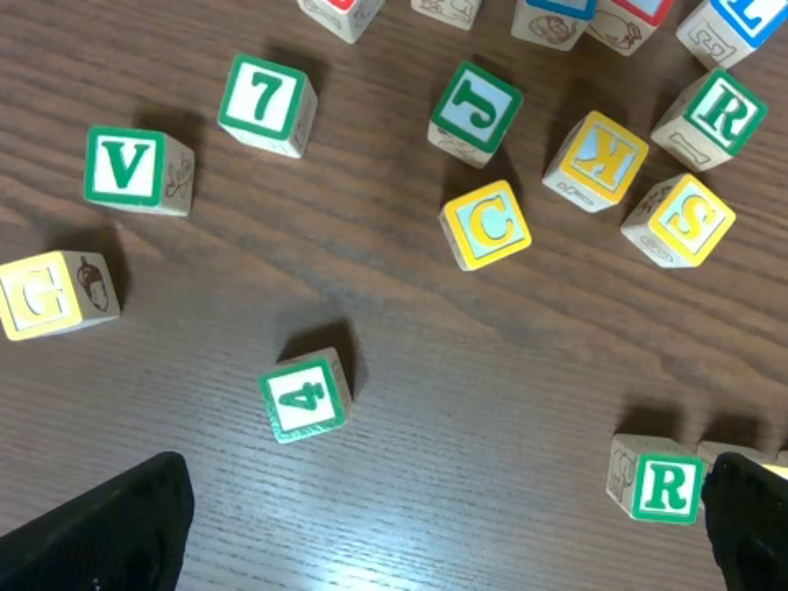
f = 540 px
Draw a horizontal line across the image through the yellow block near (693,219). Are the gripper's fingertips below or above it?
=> below
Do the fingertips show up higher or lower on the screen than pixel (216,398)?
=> lower
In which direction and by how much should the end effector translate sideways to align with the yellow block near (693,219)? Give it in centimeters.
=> right by 10.9
